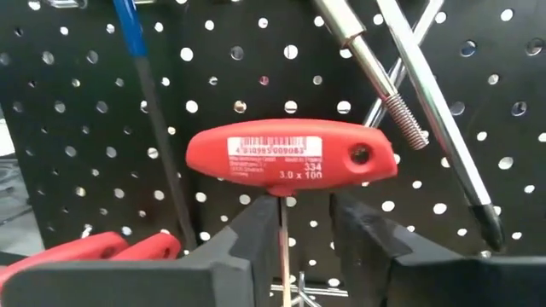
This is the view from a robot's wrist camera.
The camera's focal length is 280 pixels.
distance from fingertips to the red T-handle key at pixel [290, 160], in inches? approx 1.0 inches
